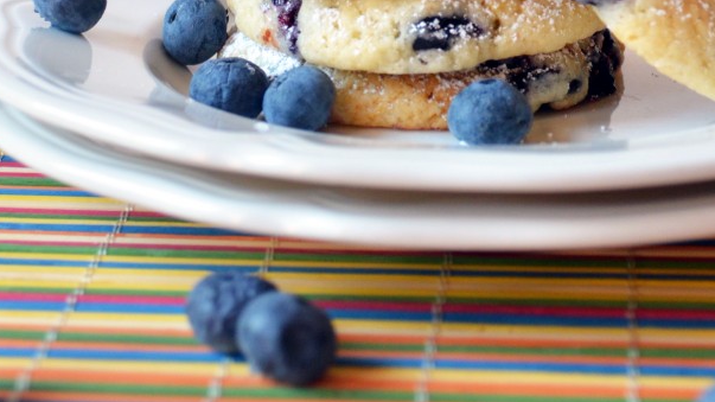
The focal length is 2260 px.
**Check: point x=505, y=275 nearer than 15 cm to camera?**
Nope.

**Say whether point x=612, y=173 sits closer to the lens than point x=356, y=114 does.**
Yep.

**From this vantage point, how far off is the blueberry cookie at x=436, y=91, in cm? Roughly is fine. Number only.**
39

